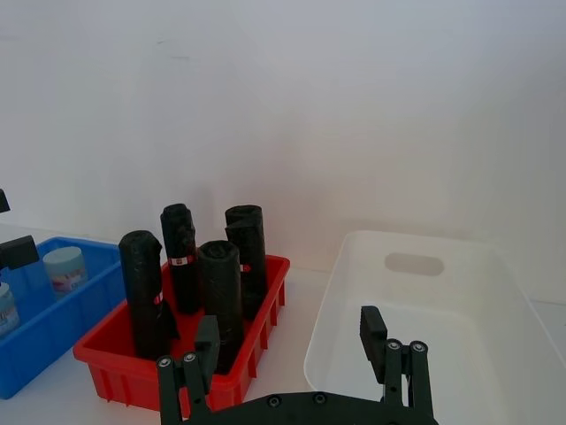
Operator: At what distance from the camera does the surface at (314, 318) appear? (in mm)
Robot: 500 millimetres
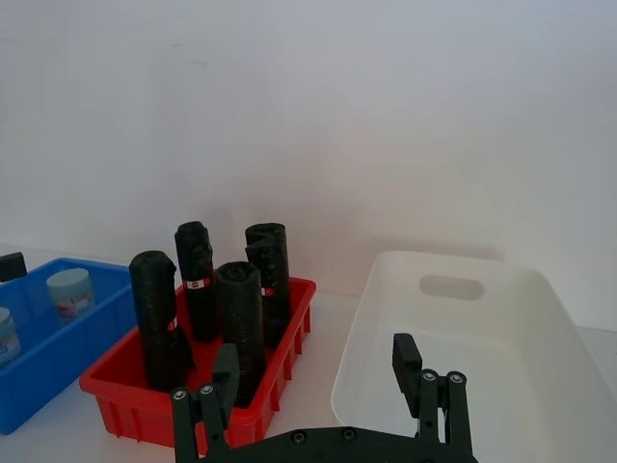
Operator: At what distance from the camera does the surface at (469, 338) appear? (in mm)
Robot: 494 millimetres
